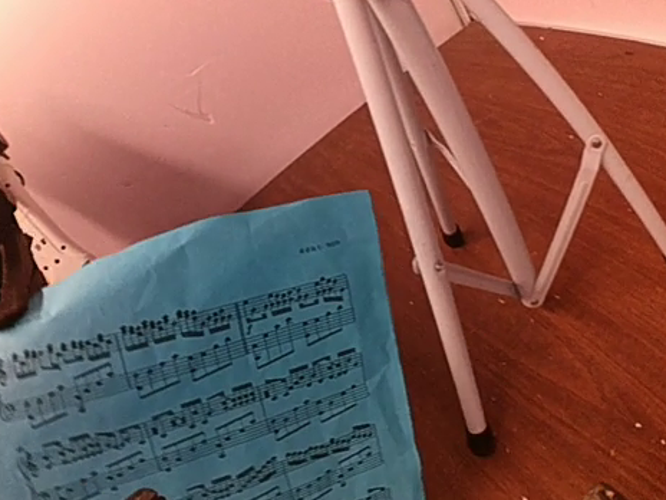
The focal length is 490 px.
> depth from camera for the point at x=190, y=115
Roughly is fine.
~0.75m.
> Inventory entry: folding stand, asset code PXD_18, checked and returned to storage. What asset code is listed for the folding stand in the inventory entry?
The asset code listed is PXD_18.
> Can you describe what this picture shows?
A blue sheet of printed music is in front of the pale metal legs of a stand, with a reddish-brown surface and a pinkish wall behind.
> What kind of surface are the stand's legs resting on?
A reddish-brown, wood-look surface
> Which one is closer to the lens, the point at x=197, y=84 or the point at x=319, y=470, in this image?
The point at x=319, y=470.
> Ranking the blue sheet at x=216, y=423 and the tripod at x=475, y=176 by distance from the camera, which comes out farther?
The tripod.
